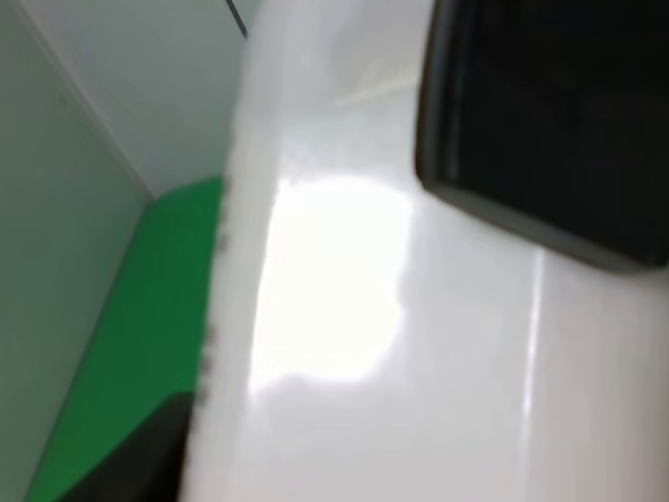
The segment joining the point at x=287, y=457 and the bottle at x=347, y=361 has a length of 0.4 inches.
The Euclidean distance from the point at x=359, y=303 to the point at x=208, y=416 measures 0.7 inches.
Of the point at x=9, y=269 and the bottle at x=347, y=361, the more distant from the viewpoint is the point at x=9, y=269.
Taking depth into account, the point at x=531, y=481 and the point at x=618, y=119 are 1.2 inches apart.
